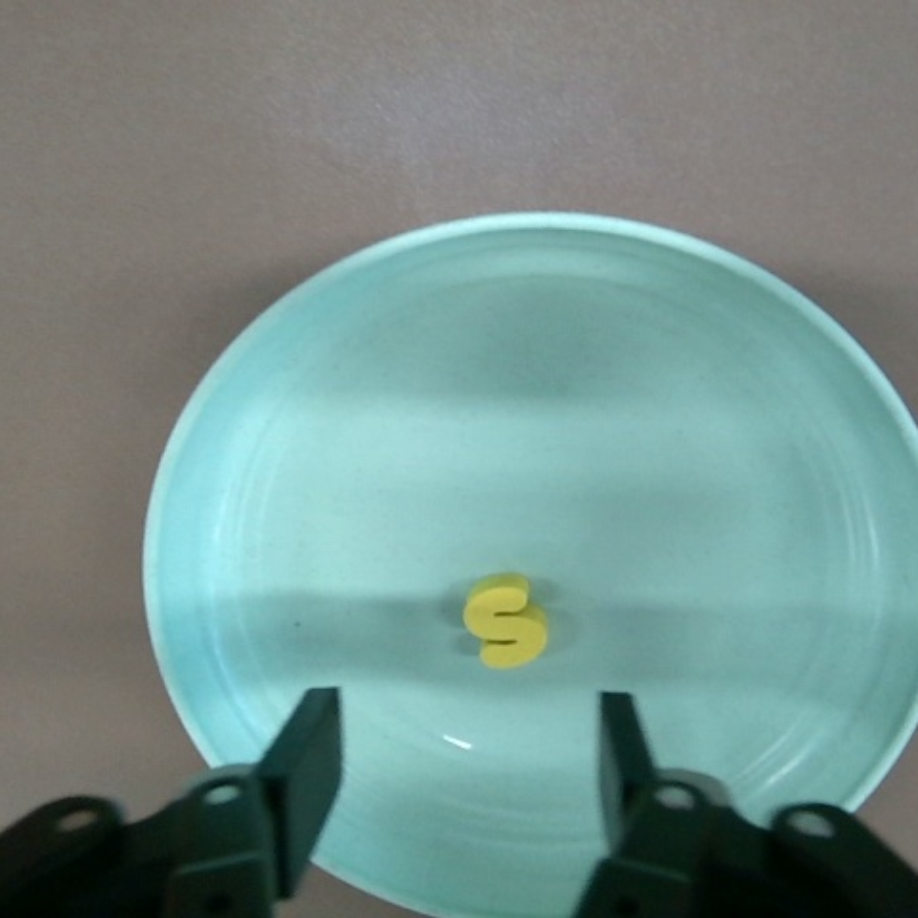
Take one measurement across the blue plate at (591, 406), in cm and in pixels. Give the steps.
Physical size ≈ 19.4 cm
Edge pixels: (171, 692), (909, 415)
Size in the image = sqrt((909 - 171)^2 + (692 - 415)^2) = 788 px
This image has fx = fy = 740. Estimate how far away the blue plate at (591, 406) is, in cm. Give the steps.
Distance = focal length * physical size / size in the image = 740 * 19.4 / 788 = 18.2 cm
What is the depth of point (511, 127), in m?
0.17
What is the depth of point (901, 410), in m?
0.16
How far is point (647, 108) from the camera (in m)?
0.17
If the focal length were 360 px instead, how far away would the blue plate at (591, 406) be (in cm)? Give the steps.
Distance = focal length * physical size / size in the image = 360 * 19.4 / 788 = 8.9 cm
